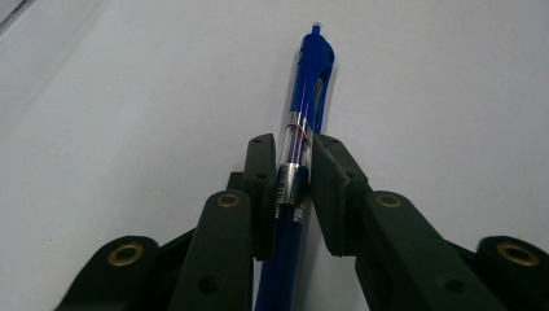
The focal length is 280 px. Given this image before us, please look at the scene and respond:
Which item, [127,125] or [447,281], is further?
[127,125]

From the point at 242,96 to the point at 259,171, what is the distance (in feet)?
0.199

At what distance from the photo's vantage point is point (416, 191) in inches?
4.52

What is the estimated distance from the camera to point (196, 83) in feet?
0.440

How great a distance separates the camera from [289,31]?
5.79 inches

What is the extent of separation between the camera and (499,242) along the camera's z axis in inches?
2.37

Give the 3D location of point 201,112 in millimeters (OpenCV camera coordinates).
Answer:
(-33, -20, 128)

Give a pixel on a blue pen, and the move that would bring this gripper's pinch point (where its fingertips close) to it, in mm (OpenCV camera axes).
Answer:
(304,122), offset (2, -20, -10)

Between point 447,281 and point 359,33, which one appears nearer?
point 447,281

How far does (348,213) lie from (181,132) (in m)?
0.081

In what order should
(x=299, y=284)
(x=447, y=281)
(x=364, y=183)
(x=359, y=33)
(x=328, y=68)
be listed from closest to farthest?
(x=447, y=281) < (x=364, y=183) < (x=299, y=284) < (x=328, y=68) < (x=359, y=33)

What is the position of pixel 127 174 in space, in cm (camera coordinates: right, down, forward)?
(-6.1, 0.8, 11.6)

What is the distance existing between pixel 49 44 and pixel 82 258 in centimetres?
11.2

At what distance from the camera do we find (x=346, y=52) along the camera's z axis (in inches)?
5.60

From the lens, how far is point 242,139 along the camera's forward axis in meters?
0.123

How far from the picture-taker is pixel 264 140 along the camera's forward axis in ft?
0.323

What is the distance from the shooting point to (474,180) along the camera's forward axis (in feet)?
0.383

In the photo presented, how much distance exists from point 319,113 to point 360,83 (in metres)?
0.033
